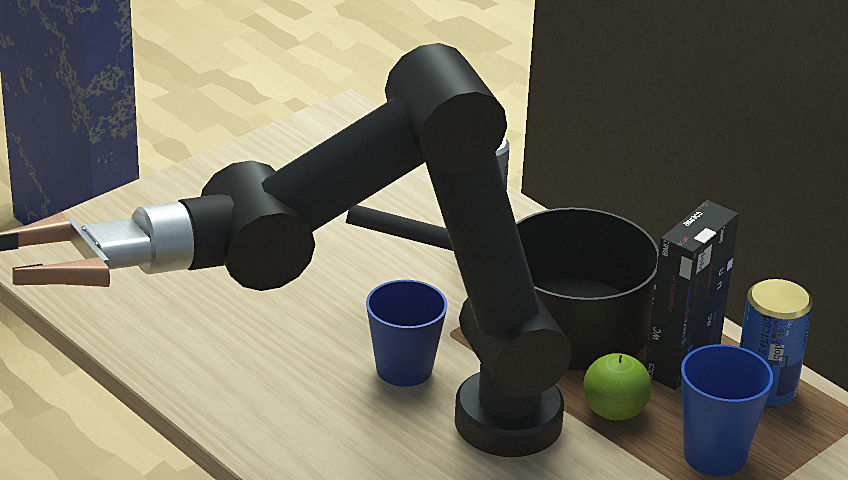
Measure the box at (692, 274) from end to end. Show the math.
Actual span ≈ 19.7 cm
Endpoints: (676, 388), (703, 203)
Span in pixels = sqrt((703 - 676)^2 + (388 - 203)^2) = 187 px
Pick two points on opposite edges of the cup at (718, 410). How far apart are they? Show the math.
Actual span ≈ 7.8 cm
Endpoints: (682, 410), (762, 410)
Span in pixels = 762 - 682 = 80 px
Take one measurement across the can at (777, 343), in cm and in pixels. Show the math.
Actual span ≈ 6.4 cm
Endpoints: (741, 337), (804, 348)
Span in pixels = sqrt((804 - 741)^2 + (348 - 337)^2) = 64 px
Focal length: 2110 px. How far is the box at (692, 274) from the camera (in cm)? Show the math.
Depth = focal length * actual span / span in pixels = 2110 * 19.7 / 187 = 222.3 cm
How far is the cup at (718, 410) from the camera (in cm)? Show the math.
Depth = focal length * actual span / span in pixels = 2110 * 7.8 / 80 = 205.7 cm
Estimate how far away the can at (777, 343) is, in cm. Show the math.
Depth = focal length * actual span / span in pixels = 2110 * 6.4 / 64 = 211.0 cm
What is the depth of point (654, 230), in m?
2.874
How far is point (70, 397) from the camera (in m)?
3.215
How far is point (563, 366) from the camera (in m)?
2.066
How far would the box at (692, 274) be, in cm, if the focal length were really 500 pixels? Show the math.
Depth = focal length * actual span / span in pixels = 500 * 19.7 / 187 = 52.7 cm
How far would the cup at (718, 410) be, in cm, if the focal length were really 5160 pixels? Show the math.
Depth = focal length * actual span / span in pixels = 5160 * 7.8 / 80 = 503.1 cm
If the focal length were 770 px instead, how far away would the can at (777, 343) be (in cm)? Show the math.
Depth = focal length * actual span / span in pixels = 770 * 6.4 / 64 = 77.0 cm
